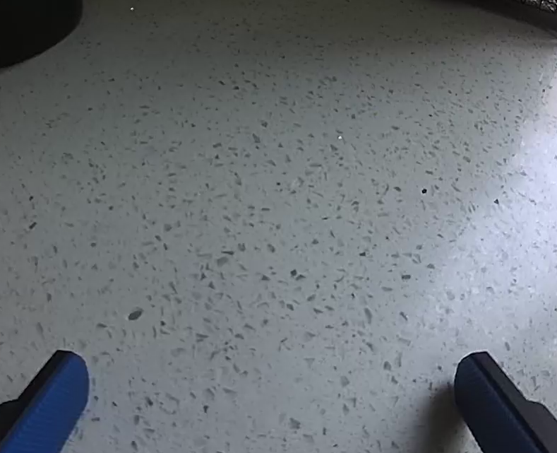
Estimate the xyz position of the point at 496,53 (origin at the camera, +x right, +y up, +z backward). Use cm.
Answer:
(12.7, 10.0, -21.4)

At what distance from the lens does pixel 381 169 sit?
154mm

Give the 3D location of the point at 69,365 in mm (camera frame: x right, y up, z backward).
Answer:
(-51, -34, -93)

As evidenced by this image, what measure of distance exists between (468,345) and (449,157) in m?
0.078

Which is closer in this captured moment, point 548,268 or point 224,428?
point 224,428

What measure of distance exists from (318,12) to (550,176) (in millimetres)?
157

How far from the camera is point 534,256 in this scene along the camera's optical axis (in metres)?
0.132

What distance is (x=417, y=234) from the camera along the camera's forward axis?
137 mm

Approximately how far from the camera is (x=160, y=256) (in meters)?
0.130

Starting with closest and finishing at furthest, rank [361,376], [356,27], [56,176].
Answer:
[361,376], [56,176], [356,27]

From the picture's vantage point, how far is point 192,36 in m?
0.211

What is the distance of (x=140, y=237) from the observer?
0.134 meters

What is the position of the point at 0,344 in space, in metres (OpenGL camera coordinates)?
(-0.085, -0.036, -0.109)

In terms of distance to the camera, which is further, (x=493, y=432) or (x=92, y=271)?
(x=92, y=271)

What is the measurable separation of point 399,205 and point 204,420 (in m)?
0.093

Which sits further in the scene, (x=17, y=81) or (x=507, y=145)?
(x=17, y=81)

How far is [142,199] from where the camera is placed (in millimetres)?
144

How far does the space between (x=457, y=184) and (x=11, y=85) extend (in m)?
0.220

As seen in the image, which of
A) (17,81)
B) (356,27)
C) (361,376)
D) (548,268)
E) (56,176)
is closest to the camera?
(361,376)

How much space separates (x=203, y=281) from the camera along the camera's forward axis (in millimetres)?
125

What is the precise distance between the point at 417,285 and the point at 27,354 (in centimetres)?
11.9

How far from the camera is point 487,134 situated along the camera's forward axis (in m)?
0.170

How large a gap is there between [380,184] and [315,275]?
0.044 meters
